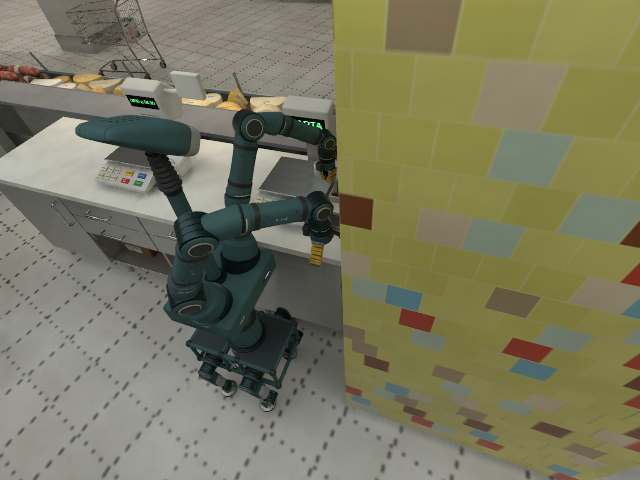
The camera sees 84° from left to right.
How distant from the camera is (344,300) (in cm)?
117.5

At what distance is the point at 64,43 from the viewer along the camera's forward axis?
234.11 inches

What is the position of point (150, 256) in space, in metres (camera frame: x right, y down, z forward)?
(-1.240, 0.121, 2.594)

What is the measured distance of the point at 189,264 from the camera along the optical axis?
0.949 metres

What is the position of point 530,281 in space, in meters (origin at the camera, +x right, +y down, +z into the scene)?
(0.489, 0.096, 0.823)

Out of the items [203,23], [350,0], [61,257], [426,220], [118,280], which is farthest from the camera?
[203,23]

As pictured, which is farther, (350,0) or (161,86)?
(161,86)

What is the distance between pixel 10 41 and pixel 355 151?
9.010m

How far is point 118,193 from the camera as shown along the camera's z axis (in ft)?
6.537

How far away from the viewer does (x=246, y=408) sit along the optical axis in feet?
6.647

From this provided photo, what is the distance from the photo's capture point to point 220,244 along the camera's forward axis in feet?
5.061

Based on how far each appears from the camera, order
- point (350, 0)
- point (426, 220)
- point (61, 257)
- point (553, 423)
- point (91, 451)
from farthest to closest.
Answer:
point (61, 257) > point (91, 451) > point (553, 423) > point (426, 220) > point (350, 0)

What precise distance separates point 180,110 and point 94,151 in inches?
26.39

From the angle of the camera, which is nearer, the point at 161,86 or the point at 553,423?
the point at 553,423

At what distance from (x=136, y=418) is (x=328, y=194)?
66.16 inches

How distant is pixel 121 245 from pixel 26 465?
4.536ft

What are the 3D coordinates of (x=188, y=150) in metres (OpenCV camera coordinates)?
(-0.356, -0.242, 0.959)

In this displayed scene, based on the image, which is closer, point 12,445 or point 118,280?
point 12,445

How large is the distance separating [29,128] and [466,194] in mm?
3798

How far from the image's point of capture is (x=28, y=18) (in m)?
7.537

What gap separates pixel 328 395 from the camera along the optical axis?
204.3cm

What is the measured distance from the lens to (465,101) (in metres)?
0.579

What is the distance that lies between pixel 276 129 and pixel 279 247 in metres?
0.580
